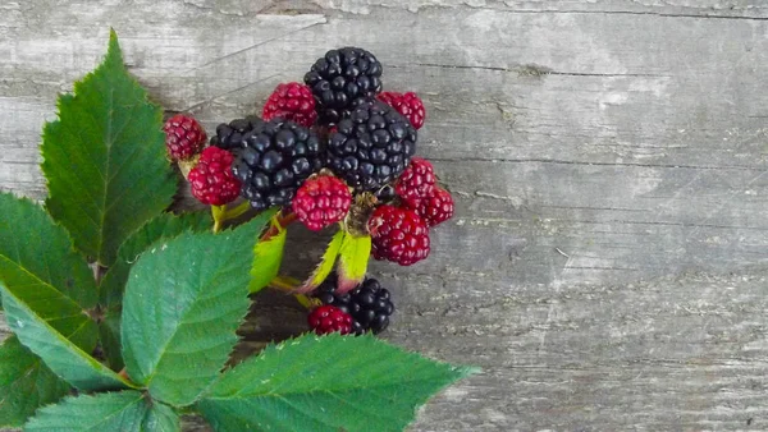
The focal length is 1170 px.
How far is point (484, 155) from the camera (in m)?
0.31
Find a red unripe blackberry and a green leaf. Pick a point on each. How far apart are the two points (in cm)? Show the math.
Red unripe blackberry: pixel (398, 235), depth ≈ 26.9 cm
Green leaf: pixel (105, 160), depth ≈ 28.3 cm
Gap in the image plane ≈ 7.3 cm
Depth gap = 28.3 − 26.9 = 1.4 cm
Total distance = √(gap in the image plane² + depth gap²) = √(7.3² + 1.4²) = 7.4 cm
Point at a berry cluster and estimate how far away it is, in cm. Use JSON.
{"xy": [328, 170], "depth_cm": 26.1}
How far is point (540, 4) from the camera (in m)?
0.31
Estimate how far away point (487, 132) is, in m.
0.31
